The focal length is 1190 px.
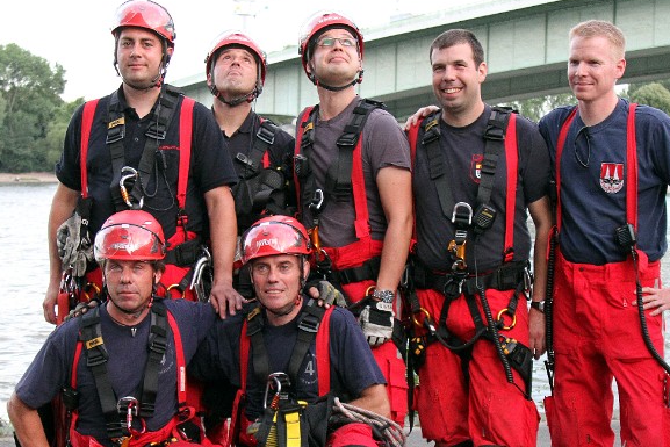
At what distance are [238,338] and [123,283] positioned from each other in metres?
0.56

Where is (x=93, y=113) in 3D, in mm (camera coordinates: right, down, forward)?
(-1090, -497, 5417)

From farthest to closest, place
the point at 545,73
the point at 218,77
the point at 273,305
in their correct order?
the point at 545,73, the point at 218,77, the point at 273,305

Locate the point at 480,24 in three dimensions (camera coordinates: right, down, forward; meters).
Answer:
(3.69, -5.04, 30.55)

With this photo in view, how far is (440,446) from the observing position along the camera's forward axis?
17.0ft

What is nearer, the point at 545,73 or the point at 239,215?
the point at 239,215

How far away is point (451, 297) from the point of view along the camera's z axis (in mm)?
5069

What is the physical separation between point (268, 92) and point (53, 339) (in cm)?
3411

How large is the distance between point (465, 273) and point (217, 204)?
1.15m

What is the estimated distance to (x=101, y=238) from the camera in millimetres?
4870

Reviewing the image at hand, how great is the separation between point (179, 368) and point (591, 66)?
84.0 inches

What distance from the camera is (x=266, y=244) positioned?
4.80 metres

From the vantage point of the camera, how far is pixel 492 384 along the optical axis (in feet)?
16.3

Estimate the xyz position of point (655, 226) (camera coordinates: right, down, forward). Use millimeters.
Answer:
(1339, 15, 4969)

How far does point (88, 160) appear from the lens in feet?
17.6

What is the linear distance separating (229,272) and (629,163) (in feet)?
5.86

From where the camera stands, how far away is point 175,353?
4979mm

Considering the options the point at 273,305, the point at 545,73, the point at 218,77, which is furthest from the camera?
the point at 545,73

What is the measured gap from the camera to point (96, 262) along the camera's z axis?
211 inches

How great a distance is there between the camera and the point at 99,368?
483cm

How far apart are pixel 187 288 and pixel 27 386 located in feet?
2.86

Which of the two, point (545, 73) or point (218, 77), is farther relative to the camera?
point (545, 73)

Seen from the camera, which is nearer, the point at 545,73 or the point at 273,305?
the point at 273,305
